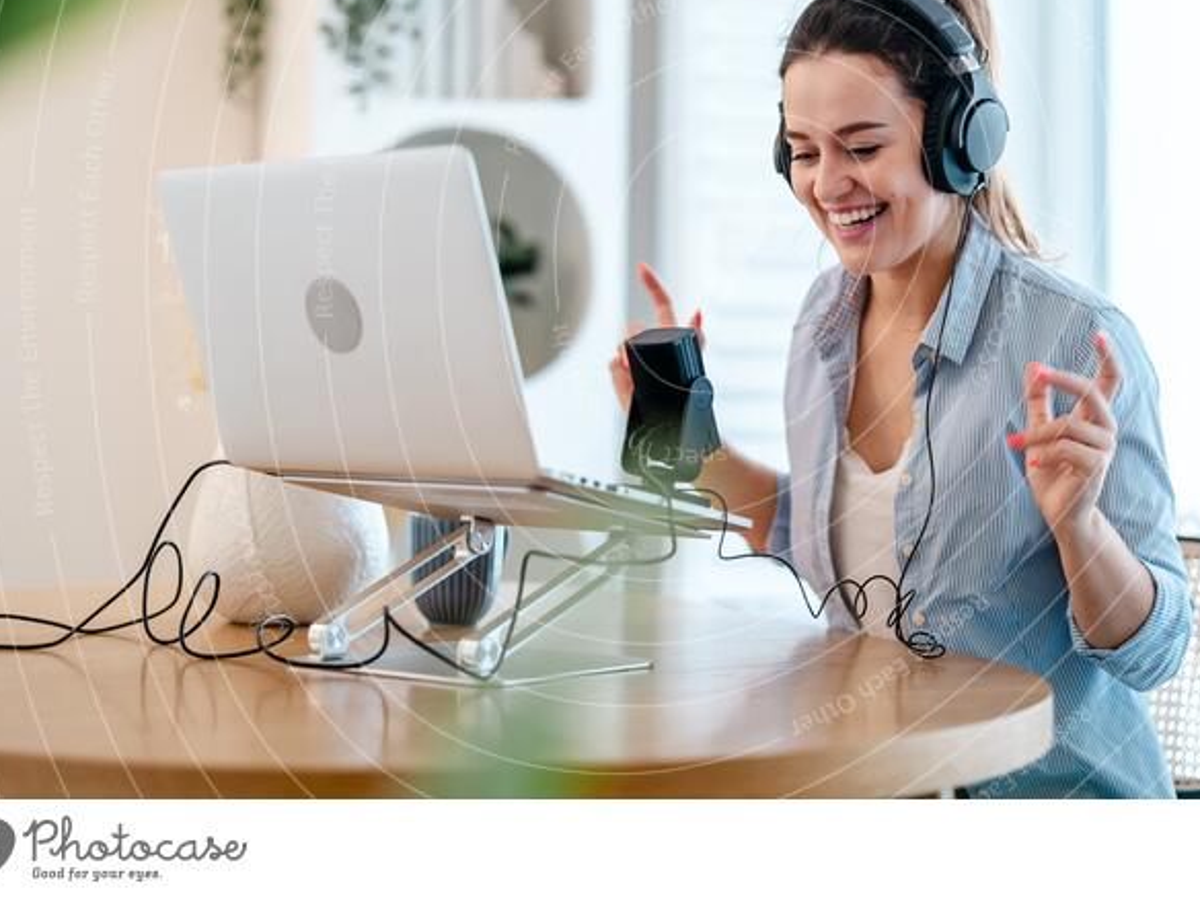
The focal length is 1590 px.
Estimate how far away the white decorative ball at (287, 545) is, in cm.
123.6
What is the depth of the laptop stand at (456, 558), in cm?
112.6
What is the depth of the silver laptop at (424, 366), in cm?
106.3
